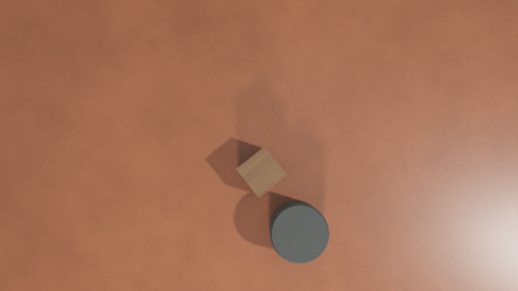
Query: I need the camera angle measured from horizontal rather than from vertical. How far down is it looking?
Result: 87°
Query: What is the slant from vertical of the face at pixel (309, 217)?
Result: 90°
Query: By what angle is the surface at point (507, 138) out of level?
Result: 0°
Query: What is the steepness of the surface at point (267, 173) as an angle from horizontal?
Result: 0°
